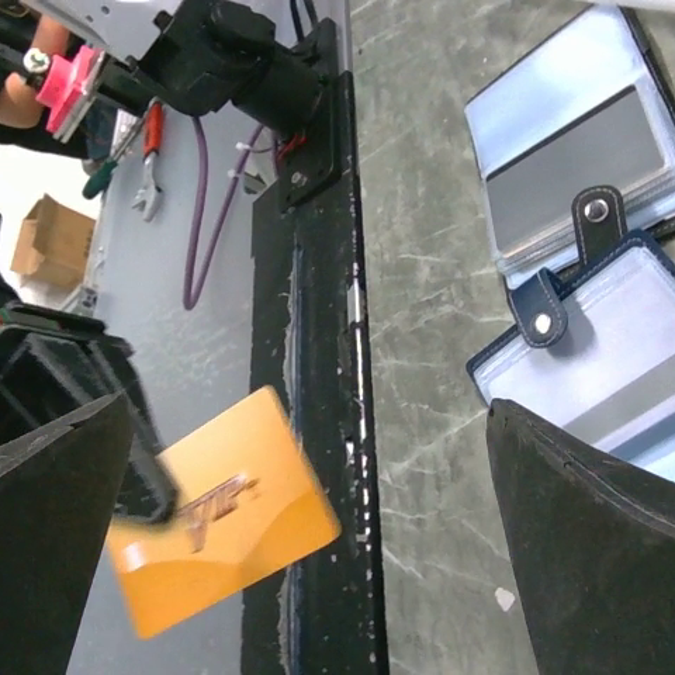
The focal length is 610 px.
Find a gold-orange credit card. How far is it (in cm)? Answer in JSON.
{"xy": [253, 521], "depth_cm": 19.6}
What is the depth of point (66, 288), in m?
2.73
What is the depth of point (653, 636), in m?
0.07
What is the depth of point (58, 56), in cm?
133.2
